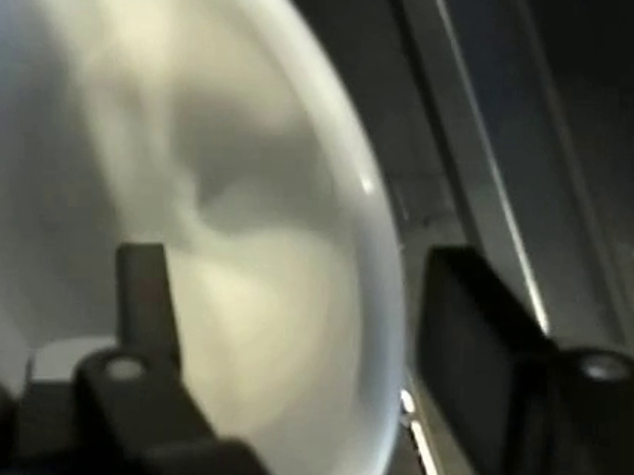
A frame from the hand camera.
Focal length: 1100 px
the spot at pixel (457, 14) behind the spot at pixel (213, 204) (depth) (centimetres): 4.2
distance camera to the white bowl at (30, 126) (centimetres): 19.3
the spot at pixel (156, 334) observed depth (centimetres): 13.6
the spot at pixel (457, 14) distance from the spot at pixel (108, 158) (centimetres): 7.5
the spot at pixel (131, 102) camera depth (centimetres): 17.9
